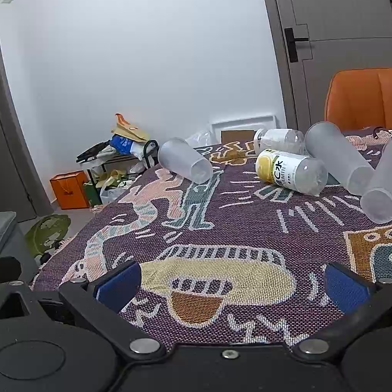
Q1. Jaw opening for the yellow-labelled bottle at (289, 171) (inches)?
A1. About 2.4 in, judging by the image.

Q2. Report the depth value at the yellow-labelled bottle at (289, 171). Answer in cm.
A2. It's 46.0 cm away.

